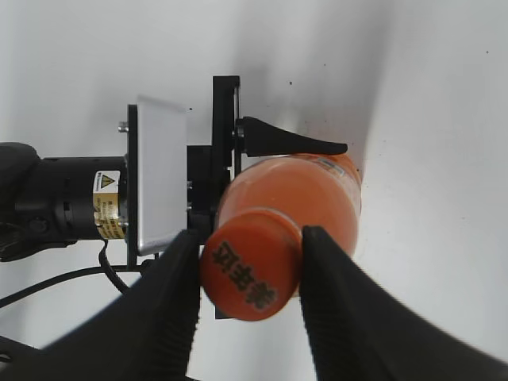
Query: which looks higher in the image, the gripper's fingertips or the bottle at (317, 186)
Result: the bottle at (317, 186)
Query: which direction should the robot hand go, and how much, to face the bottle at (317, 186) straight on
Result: right: 2.6 centimeters, up: 0.7 centimeters
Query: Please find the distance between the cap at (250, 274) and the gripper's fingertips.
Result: 1.3 centimeters
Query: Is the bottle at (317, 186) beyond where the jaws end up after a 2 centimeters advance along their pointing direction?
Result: yes
